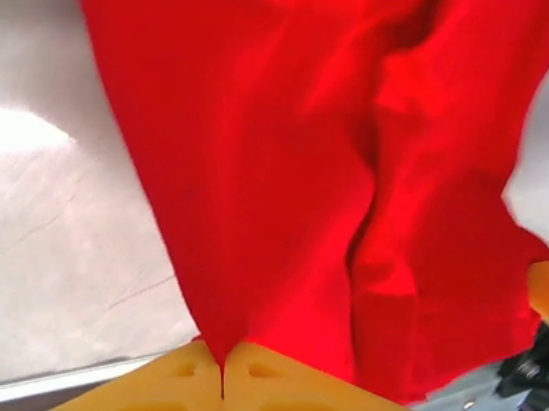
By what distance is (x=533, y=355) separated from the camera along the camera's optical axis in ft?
1.361

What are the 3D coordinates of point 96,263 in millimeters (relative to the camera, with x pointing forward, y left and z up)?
(181, 61, -20)

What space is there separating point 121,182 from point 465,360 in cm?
15.0

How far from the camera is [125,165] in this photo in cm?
16.7

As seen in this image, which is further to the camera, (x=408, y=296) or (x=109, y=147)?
(x=408, y=296)

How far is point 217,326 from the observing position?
0.090 metres

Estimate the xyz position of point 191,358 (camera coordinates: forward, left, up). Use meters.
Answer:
(0.084, 0.013, -0.024)

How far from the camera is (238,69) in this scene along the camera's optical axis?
15.8cm

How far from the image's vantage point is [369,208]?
0.705ft

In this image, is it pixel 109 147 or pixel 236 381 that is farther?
pixel 109 147

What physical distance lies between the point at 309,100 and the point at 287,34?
0.025 meters

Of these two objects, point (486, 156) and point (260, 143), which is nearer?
point (260, 143)

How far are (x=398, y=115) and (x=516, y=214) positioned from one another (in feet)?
0.472

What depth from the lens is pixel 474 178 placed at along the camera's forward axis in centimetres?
24.6

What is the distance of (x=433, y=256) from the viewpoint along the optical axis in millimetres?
230

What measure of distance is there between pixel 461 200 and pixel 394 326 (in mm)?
64

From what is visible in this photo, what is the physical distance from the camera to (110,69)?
135 millimetres
